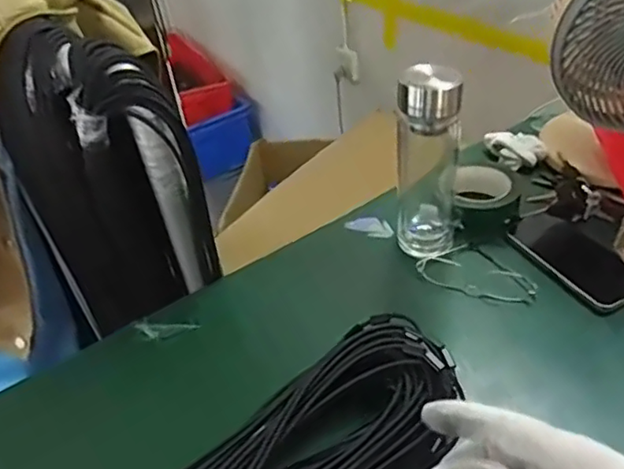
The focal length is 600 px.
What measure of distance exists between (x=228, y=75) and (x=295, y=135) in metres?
0.342

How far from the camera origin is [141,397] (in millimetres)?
669

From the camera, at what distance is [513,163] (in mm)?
765

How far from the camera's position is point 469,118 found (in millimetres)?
1418

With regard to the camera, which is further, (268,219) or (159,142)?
(268,219)

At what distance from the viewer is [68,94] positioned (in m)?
0.548

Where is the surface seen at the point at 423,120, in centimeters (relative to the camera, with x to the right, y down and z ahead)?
(10.9, -11.0, 57.9)

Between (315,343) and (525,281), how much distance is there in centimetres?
24.6

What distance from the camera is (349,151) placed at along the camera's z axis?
1.620m

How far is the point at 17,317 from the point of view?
732 mm

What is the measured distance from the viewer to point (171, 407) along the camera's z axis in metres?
0.676

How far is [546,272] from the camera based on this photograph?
2.018 feet

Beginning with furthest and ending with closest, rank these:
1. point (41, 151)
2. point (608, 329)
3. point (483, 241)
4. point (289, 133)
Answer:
point (289, 133) > point (483, 241) > point (41, 151) > point (608, 329)

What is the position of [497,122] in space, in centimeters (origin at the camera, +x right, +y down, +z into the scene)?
(43.4, -26.1, 137.5)

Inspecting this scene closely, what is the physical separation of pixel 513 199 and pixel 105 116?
17.36 inches

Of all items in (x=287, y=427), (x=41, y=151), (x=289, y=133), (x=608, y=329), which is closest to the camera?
(x=287, y=427)

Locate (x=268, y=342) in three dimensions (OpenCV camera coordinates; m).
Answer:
(-0.049, 0.125, 0.697)

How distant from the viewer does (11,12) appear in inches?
22.80

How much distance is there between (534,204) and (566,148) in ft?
0.409

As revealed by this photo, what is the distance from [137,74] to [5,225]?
23.3 cm

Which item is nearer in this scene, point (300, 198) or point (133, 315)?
point (133, 315)

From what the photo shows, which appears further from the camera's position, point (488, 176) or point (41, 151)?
point (488, 176)

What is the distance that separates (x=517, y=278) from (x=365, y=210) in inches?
8.10
